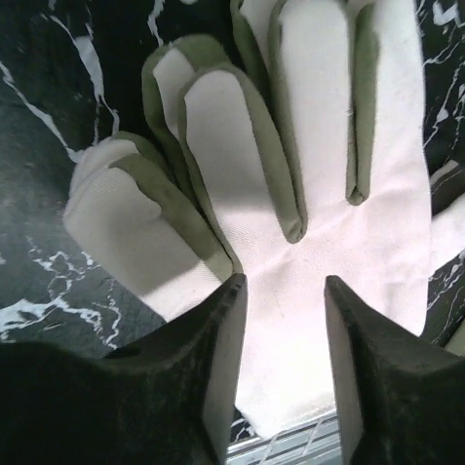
### Distance the end effector must still advance to draw even with the glove located at (x=290, y=204)?
Approximately 2.4 cm

### Is the gripper pointing at the glove located at (x=290, y=204) tightly enough, meaning within 3 cm? (yes/no)
Yes

